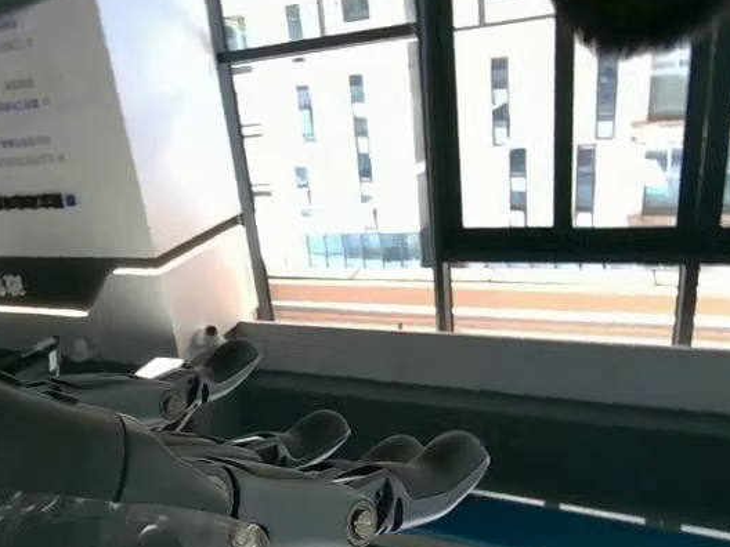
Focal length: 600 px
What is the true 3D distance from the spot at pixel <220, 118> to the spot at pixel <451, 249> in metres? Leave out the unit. 1.61
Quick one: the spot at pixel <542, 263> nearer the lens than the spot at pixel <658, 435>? no
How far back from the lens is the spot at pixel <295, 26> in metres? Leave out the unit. 3.48
